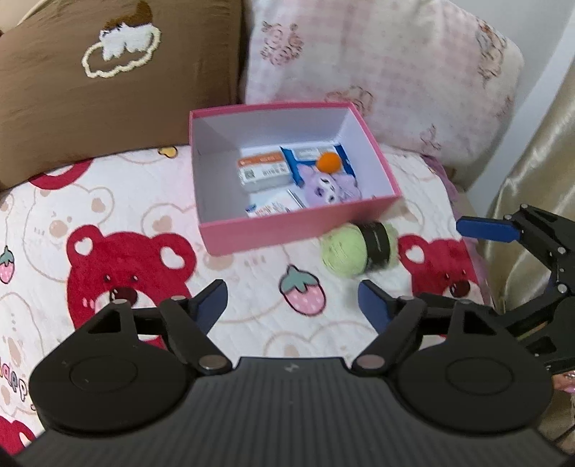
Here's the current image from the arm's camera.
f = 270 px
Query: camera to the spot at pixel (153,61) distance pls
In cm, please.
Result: The spot at pixel (153,61) sits about 31cm away.
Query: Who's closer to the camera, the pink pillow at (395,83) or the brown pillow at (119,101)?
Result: That would be the brown pillow.
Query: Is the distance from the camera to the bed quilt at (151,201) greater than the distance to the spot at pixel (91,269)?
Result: yes
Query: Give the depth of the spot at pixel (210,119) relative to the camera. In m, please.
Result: The spot at pixel (210,119) sits about 0.40m away.
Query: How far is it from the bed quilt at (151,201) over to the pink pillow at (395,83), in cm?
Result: They're about 50cm apart.
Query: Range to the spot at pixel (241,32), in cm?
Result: 35cm from the camera.
